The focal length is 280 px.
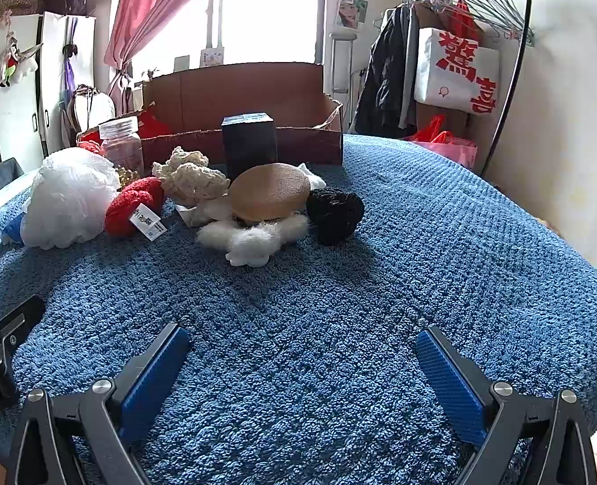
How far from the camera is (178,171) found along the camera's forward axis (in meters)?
0.171

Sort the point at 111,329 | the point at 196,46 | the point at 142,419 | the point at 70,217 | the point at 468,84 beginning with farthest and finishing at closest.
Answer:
the point at 196,46, the point at 468,84, the point at 70,217, the point at 111,329, the point at 142,419

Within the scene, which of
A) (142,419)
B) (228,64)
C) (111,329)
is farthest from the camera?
(228,64)

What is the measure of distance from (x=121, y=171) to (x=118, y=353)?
197mm

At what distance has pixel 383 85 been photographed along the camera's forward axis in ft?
3.238

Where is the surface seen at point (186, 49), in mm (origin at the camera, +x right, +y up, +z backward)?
(-863, 1495, -1619)

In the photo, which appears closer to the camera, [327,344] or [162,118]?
[327,344]

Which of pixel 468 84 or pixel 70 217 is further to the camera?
pixel 468 84

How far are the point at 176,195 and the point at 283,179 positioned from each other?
8.1 cm

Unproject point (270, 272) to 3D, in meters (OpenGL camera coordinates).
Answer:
(-0.015, -0.016, -0.143)

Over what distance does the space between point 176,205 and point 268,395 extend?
0.155 meters

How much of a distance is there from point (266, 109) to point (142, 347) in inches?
20.03

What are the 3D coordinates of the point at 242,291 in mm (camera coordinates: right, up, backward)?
(-27, -23, -130)

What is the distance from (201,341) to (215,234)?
0.067 meters

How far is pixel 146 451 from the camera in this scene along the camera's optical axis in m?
0.058

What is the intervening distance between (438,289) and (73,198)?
239mm

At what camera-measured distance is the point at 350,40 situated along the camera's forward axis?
1497 millimetres

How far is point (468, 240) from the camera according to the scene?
175 millimetres

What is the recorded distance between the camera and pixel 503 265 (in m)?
0.151

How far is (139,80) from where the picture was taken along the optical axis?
1.683 metres

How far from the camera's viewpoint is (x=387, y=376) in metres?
0.091

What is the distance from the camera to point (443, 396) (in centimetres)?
7.6

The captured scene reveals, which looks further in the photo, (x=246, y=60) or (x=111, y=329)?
(x=246, y=60)
